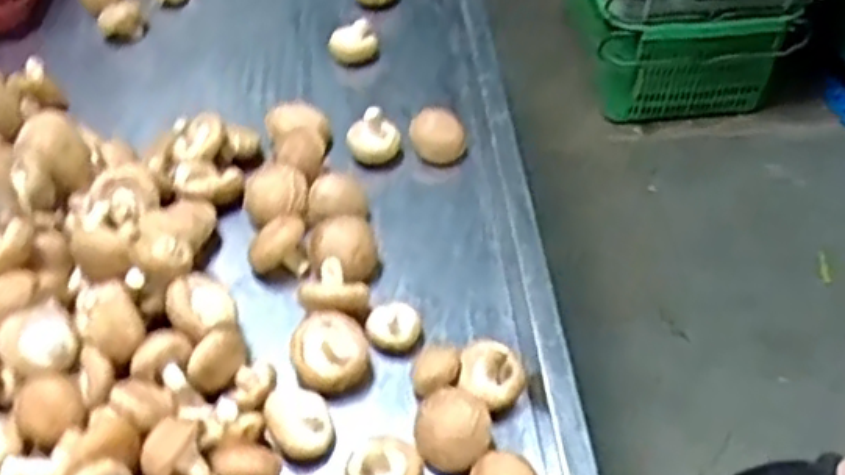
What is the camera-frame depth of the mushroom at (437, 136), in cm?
82.3
